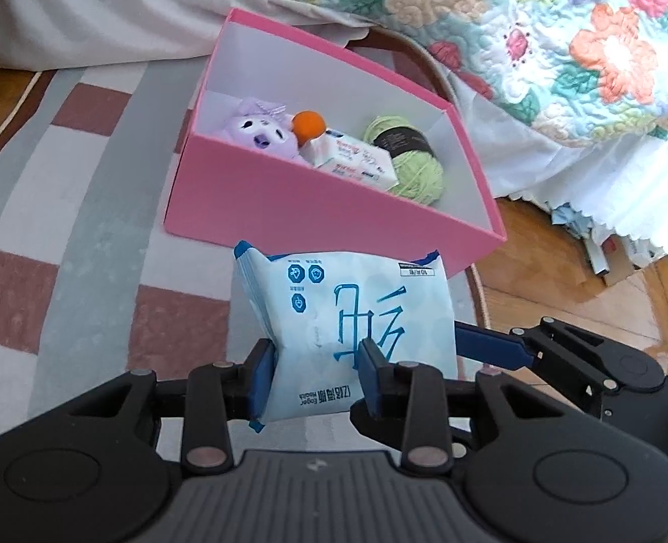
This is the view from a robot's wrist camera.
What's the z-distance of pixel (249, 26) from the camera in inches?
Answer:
12.1 inches
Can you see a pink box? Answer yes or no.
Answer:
yes
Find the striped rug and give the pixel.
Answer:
(58, 211)
